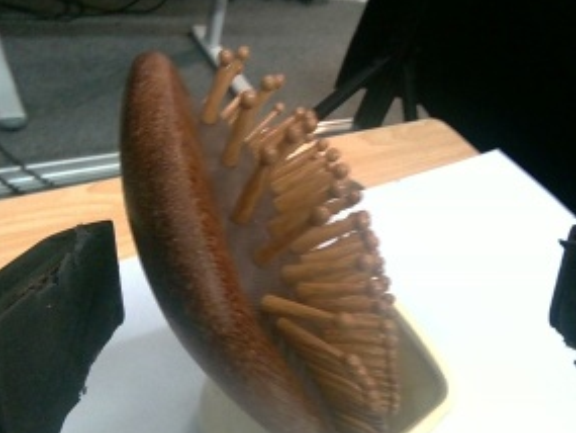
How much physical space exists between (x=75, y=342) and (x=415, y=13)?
1463 millimetres

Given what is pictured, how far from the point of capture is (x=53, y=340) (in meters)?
0.068

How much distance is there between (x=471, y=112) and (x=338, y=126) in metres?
0.465

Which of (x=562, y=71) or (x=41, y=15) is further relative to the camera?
(x=41, y=15)

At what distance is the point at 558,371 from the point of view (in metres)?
0.344

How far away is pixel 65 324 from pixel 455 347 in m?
0.321

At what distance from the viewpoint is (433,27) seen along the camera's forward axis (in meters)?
1.419

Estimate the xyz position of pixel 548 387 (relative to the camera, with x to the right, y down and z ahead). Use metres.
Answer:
(0.202, 0.132, 0.332)

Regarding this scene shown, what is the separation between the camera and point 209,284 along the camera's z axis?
0.060m

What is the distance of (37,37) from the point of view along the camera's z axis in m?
1.501

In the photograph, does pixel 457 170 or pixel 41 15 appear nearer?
pixel 457 170

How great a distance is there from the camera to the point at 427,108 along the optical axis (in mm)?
1500

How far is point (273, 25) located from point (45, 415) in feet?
7.048

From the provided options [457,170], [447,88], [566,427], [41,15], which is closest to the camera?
[566,427]

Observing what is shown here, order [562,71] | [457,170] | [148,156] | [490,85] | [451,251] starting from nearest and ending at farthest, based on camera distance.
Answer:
1. [148,156]
2. [451,251]
3. [457,170]
4. [562,71]
5. [490,85]

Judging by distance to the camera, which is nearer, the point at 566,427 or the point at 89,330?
the point at 89,330

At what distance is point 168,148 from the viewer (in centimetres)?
7.0

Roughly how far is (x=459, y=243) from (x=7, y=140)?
120.8cm

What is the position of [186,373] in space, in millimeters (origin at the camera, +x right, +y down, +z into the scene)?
(-61, 95, 264)

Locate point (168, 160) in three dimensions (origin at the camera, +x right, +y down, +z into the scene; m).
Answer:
(-0.018, -0.009, 0.068)

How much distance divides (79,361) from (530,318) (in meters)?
0.394

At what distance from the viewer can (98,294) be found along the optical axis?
0.081 m

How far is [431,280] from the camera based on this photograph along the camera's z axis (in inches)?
14.69
